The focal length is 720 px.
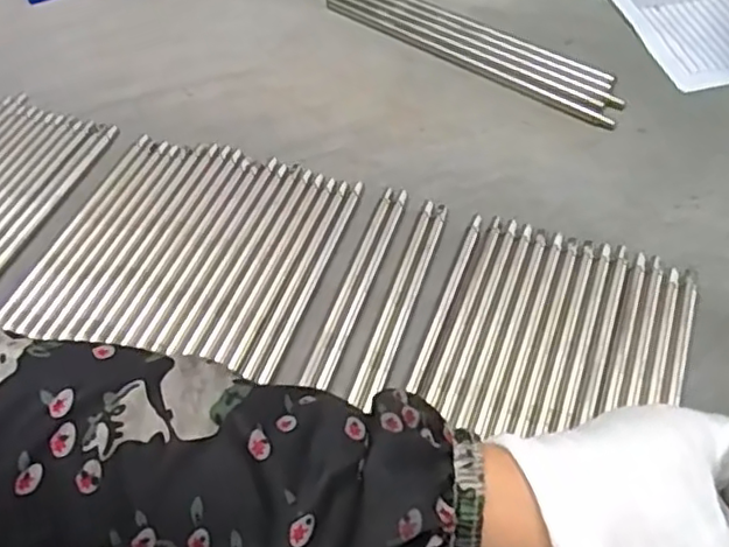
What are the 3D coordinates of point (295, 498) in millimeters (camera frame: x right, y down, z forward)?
(-20, 63, 210)

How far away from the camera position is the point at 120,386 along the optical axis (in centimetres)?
21.6

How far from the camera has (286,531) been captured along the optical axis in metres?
0.208

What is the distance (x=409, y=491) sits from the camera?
0.204 meters

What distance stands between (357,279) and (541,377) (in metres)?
0.102

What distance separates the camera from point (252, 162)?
0.421 metres

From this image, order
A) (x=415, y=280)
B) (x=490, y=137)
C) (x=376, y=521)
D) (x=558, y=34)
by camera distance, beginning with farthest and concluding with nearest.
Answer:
(x=558, y=34), (x=490, y=137), (x=415, y=280), (x=376, y=521)

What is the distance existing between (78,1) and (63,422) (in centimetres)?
45.7

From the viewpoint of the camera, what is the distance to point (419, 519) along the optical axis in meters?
0.204

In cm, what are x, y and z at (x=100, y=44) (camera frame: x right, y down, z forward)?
(-19.4, -16.8, 51.2)

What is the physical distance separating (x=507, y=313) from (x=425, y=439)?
0.142 metres

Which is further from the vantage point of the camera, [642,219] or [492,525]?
[642,219]

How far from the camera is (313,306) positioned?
36.4 cm

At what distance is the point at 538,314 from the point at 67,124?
0.321 meters

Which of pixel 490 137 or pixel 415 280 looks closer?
pixel 415 280

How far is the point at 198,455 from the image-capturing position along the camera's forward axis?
0.692 feet

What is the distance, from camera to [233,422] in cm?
21.6

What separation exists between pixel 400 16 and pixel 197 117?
163mm

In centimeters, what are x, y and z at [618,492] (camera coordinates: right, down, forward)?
(7.5, 6.4, 22.1)

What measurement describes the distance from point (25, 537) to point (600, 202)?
305 millimetres

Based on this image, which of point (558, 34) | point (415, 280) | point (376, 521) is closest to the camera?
point (376, 521)

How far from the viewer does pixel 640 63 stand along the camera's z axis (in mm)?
455
